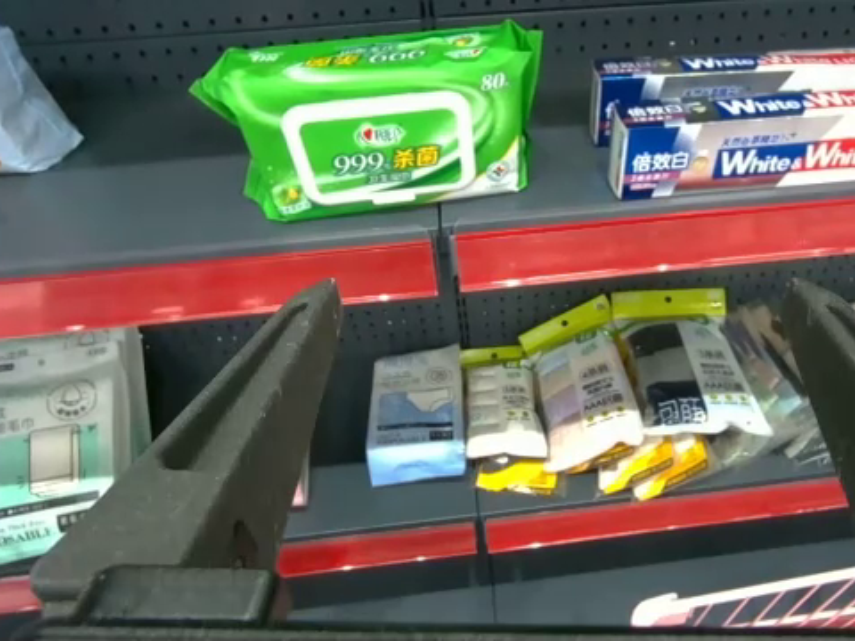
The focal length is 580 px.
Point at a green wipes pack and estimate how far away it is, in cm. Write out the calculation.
Location: (382, 118)
Endpoints: (244, 137), (529, 107)
Size in pixels = √((529 - 244)² + (137 - 107)²) = 287 px
Real size ≈ 18.7 cm
Depth = focal length × real size / size in pixels = 580 × 18.7 / 287 = 37.8 cm
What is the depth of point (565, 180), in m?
0.46
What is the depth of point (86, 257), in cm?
39.3
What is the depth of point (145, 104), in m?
0.58
